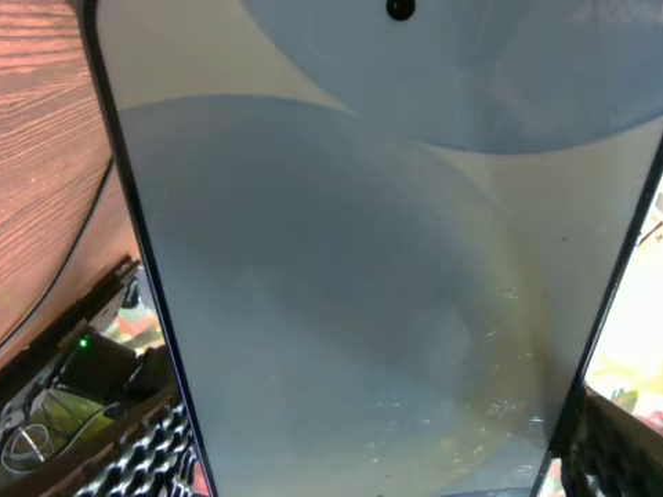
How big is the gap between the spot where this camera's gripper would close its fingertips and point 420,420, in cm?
1.3

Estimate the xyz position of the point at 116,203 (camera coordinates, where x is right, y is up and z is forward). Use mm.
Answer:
(-224, 47, 486)

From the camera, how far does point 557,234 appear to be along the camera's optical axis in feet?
0.226

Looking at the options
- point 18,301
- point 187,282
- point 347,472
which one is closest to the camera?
point 187,282

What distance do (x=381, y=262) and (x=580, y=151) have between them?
0.035 metres

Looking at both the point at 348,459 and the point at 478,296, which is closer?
the point at 478,296

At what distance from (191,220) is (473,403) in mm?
63

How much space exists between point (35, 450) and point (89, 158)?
1.029 feet

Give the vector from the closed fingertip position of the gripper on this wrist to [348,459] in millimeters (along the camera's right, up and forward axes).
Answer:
(-2, -12, 2)

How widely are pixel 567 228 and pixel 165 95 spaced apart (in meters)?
0.063

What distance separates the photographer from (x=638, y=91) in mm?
59

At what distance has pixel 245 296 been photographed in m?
0.078

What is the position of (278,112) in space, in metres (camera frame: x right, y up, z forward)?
(-0.007, 0.019, 0.064)

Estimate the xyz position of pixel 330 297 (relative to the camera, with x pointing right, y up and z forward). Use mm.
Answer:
(0, -8, 78)

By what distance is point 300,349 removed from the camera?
3.29 inches

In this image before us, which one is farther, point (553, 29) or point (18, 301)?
point (18, 301)

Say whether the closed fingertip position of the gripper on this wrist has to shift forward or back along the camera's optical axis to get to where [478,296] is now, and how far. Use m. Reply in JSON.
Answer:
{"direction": "back", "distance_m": 0.019}

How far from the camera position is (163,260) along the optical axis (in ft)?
0.247

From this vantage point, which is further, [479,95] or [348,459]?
[348,459]

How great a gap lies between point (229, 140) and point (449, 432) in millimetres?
72

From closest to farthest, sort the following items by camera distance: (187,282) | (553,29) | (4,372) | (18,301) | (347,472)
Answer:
(553,29) < (187,282) < (347,472) < (18,301) < (4,372)

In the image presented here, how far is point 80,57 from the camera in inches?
11.85

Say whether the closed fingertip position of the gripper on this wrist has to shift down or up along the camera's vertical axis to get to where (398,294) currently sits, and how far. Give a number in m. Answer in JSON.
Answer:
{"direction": "up", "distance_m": 0.026}

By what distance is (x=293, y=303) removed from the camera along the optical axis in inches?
3.10

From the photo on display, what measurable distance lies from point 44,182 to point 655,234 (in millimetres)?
1127

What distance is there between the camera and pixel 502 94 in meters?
0.061

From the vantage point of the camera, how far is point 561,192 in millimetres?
66
